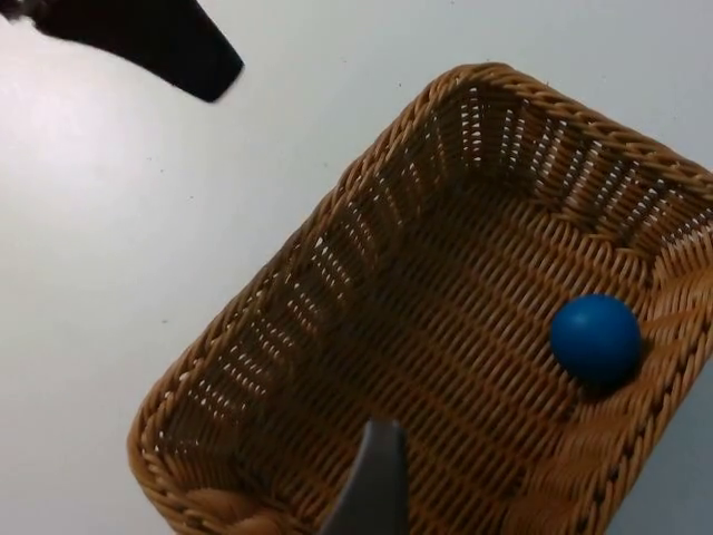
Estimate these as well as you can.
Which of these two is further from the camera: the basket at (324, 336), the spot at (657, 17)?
The spot at (657, 17)
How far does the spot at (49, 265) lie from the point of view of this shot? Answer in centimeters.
~43.2 cm
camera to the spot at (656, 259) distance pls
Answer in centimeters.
~39.1 cm
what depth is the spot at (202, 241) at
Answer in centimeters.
~43.1 cm
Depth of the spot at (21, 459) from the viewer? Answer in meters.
~0.380 m
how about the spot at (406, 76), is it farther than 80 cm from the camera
No
